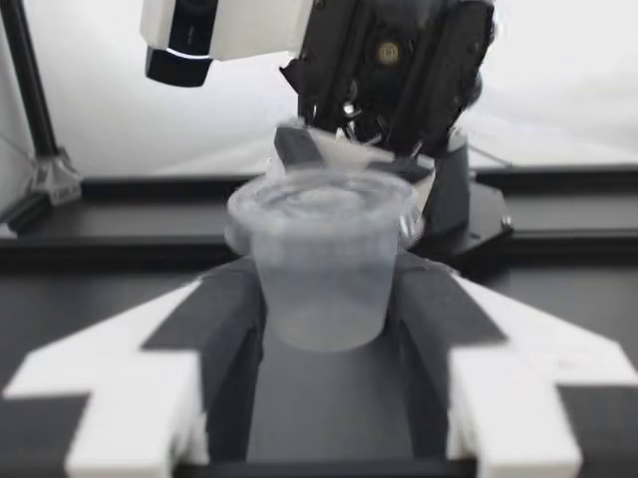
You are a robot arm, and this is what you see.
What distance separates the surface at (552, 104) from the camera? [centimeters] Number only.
85.5
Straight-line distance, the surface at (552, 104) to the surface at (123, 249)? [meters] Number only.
0.585
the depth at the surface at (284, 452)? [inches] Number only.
14.4
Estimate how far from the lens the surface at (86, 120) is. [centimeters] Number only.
83.7
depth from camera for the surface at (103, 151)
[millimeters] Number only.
859
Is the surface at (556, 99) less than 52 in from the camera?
yep
